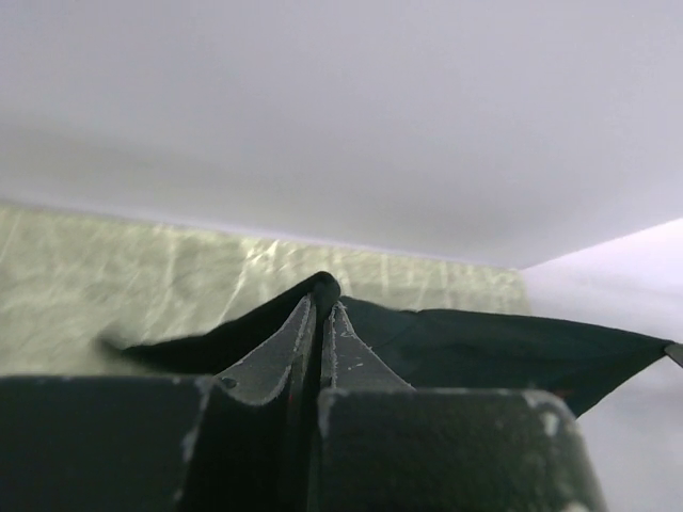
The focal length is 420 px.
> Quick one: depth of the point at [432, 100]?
258 millimetres
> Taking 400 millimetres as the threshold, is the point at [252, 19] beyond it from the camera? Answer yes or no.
no
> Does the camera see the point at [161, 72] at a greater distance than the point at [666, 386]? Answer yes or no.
no
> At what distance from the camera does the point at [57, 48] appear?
174 millimetres
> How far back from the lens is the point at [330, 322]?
118 millimetres
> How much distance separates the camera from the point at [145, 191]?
298 millimetres
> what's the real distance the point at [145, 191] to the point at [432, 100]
207 millimetres
